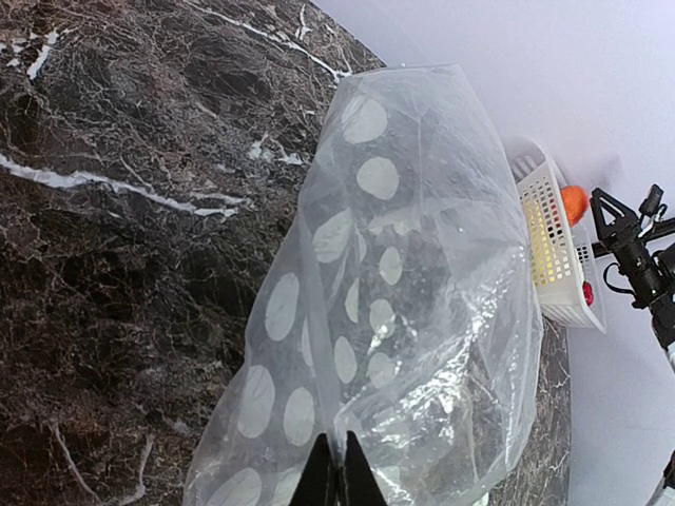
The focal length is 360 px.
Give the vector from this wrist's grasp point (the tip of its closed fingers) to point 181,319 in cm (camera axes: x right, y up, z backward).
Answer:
(-7.3, 2.3, -7.0)

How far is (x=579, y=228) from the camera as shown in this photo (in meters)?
0.680

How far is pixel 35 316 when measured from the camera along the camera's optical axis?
115 millimetres

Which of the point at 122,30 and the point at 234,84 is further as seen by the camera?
the point at 234,84

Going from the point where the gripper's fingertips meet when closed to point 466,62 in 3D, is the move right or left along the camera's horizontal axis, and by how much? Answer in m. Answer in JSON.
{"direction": "right", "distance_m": 0.181}

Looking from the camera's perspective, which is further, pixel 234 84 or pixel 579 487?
pixel 579 487

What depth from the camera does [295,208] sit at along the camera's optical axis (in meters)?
0.233

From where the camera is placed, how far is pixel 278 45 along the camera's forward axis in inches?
10.59

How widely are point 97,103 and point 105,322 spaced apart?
114 millimetres

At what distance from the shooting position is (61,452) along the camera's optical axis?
0.344ft

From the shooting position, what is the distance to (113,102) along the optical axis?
0.161 meters

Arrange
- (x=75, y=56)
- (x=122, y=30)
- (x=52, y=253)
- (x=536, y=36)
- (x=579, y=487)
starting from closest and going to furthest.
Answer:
1. (x=52, y=253)
2. (x=75, y=56)
3. (x=122, y=30)
4. (x=536, y=36)
5. (x=579, y=487)

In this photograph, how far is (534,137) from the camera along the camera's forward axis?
0.506 metres

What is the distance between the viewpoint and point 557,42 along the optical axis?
34.8 cm

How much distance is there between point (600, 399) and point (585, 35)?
0.754 metres

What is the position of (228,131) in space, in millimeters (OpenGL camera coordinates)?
(-63, 77, -211)

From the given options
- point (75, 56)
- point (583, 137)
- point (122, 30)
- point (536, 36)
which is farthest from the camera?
point (583, 137)

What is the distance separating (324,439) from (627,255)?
23.90 inches

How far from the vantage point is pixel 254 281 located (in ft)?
0.646

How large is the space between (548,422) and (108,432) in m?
0.641

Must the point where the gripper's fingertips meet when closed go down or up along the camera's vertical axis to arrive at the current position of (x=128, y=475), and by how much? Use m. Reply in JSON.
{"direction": "down", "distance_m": 0.043}

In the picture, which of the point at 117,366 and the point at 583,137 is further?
the point at 583,137

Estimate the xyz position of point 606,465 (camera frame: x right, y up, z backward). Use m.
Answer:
(0.634, -0.480, -0.553)

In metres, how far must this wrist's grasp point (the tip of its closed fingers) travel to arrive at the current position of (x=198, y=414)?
0.092

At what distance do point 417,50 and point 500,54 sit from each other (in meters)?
0.113

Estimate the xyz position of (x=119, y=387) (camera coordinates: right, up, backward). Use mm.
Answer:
(-91, -58, -132)

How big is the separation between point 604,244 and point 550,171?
0.159 meters
